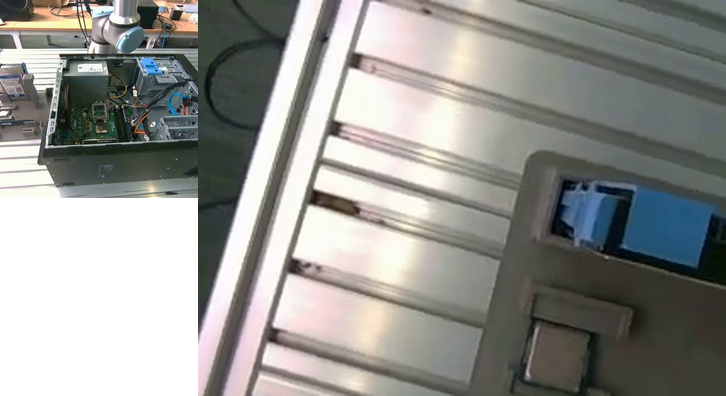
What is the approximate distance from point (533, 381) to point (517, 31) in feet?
0.634

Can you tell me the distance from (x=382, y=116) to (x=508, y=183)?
8.0 cm

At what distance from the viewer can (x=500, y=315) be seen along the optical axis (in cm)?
36.9

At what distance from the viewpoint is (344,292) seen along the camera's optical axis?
1.262ft

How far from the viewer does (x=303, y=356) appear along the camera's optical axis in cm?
38.7

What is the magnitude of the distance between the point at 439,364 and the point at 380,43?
18.3 centimetres

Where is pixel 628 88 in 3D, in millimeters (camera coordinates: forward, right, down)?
(372, 94, -62)

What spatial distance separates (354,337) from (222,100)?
97.7 centimetres

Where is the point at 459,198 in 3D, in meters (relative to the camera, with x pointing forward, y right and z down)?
(0.380, -0.001, 0.000)

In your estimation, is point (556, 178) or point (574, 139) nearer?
point (556, 178)

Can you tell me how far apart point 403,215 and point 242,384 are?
12.9 cm

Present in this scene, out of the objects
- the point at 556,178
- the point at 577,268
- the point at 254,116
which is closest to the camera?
the point at 556,178

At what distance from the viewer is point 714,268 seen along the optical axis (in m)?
0.217

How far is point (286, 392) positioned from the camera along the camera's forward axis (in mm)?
388

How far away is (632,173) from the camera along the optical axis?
37.1 centimetres

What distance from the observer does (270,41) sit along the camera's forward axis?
124.7 centimetres

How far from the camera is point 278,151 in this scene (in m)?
0.384

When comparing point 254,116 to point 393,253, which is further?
point 254,116

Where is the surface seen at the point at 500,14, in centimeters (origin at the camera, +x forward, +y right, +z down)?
(37.7, 2.2, -10.4)

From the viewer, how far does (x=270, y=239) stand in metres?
0.387

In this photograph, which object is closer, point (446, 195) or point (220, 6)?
point (446, 195)

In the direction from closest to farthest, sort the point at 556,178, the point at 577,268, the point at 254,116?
the point at 556,178 < the point at 577,268 < the point at 254,116

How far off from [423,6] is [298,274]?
0.168 metres
